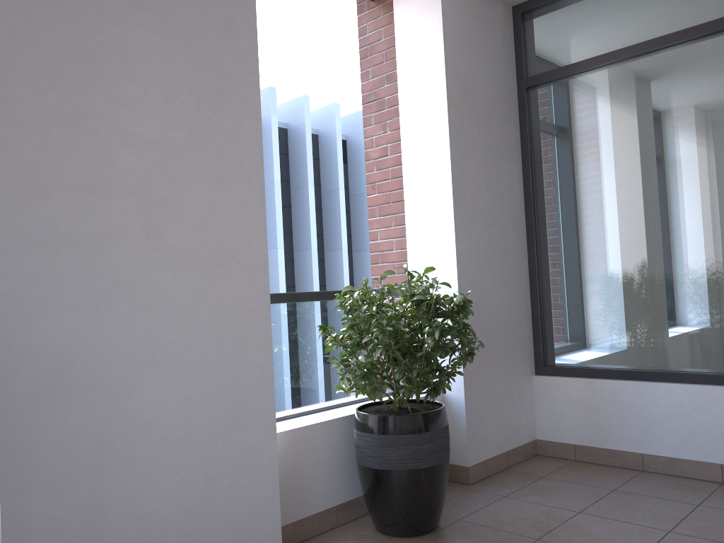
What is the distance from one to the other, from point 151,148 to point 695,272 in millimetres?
2829

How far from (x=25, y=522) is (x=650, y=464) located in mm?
3091

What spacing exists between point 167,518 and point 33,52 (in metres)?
1.58

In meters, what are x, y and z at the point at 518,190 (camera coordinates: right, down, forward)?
(1.00, -0.52, 4.01)

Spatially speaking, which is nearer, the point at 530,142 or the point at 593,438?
the point at 593,438

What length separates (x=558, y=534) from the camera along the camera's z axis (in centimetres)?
270

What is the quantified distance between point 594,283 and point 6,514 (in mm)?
3177

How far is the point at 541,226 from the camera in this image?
3997mm

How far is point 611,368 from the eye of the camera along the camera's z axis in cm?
369

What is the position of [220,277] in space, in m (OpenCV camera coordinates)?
(-0.53, 0.02, 2.37)

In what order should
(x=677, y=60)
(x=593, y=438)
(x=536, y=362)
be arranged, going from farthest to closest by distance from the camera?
(x=536, y=362)
(x=593, y=438)
(x=677, y=60)

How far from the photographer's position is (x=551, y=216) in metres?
3.95

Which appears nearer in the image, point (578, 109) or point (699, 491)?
point (699, 491)

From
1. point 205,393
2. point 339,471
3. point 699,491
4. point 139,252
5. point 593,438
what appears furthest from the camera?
point 593,438

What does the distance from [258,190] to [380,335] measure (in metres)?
0.78

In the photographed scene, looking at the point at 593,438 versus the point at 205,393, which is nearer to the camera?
the point at 205,393

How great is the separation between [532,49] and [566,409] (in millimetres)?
2284

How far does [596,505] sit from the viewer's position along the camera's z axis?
119 inches

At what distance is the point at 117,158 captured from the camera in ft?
6.92

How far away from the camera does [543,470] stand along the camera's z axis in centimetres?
363

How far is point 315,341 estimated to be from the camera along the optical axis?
3154 millimetres

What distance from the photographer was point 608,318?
3.71m

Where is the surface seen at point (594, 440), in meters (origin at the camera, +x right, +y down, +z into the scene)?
(1.38, 1.00, 3.71)
